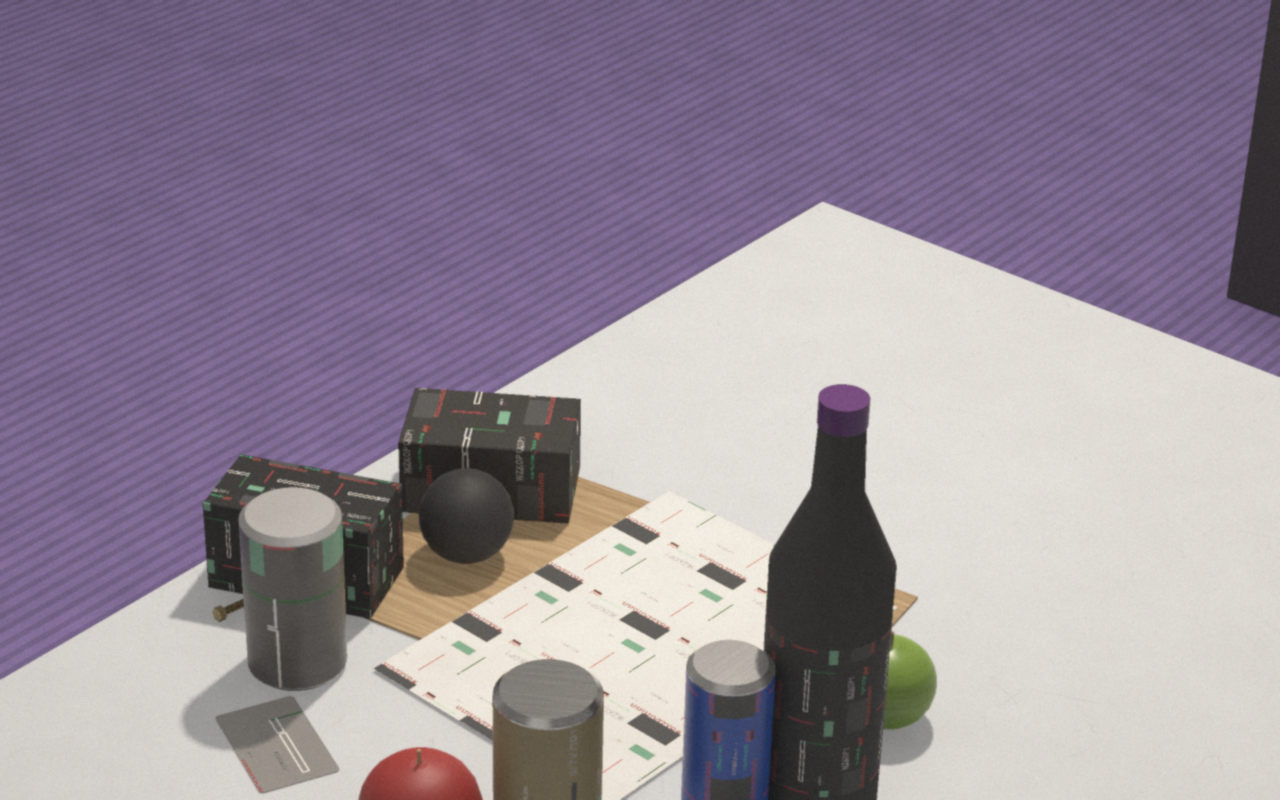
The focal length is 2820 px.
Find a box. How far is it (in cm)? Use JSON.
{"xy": [494, 446], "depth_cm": 200.0}
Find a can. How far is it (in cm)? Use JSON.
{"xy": [293, 588], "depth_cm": 181.0}
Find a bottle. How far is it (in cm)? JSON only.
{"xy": [831, 620], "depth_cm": 164.6}
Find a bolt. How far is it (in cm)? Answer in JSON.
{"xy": [226, 610], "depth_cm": 192.1}
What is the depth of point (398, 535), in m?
1.951
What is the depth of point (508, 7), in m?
4.576
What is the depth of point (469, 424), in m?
2.024
